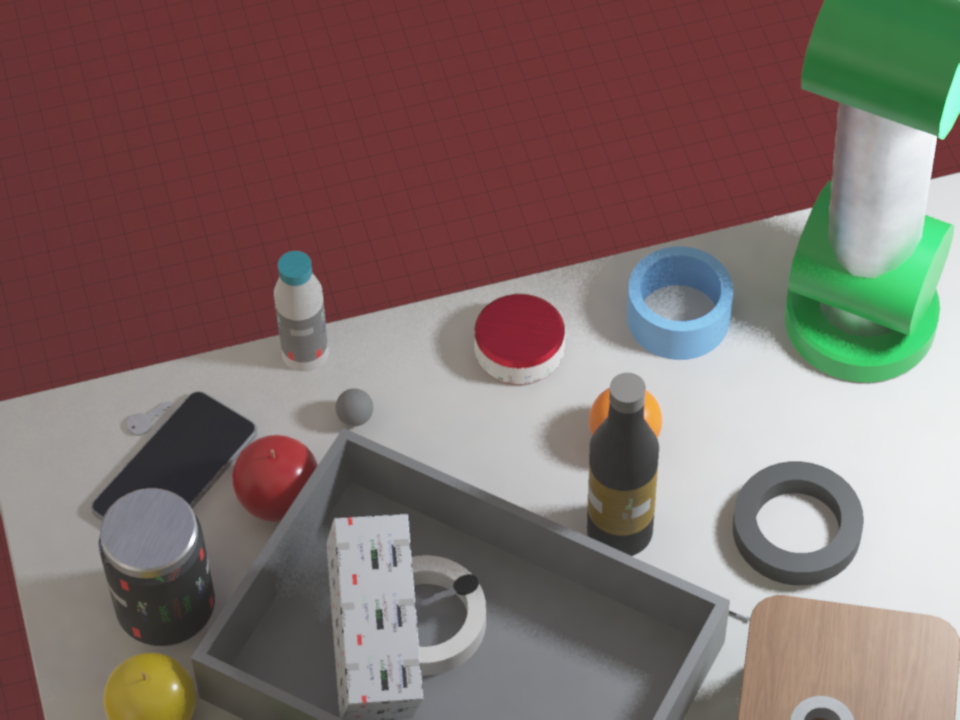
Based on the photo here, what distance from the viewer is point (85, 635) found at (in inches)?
93.11

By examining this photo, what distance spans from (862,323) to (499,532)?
39.4cm

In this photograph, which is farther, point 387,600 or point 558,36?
point 558,36

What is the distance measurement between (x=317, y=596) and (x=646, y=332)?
40.0cm

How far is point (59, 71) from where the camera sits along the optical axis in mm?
3759

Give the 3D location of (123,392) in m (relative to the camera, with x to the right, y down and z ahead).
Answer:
(-0.333, 0.030, 2.509)

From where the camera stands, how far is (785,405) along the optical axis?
248.9 centimetres

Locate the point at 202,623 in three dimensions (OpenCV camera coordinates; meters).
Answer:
(-0.243, 0.231, 2.354)

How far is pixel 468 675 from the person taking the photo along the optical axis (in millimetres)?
2334

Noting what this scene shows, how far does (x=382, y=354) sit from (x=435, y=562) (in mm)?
248

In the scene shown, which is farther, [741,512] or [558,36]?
[558,36]

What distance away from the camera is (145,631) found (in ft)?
7.65

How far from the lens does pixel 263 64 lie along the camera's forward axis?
3760 mm

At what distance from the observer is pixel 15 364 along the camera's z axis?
3.48m

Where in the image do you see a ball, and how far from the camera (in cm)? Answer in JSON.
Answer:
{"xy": [354, 407], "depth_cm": 245.7}

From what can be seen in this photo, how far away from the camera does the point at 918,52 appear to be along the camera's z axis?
2101mm

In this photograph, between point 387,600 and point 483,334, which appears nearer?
point 387,600

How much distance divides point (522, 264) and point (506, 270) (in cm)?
2.3
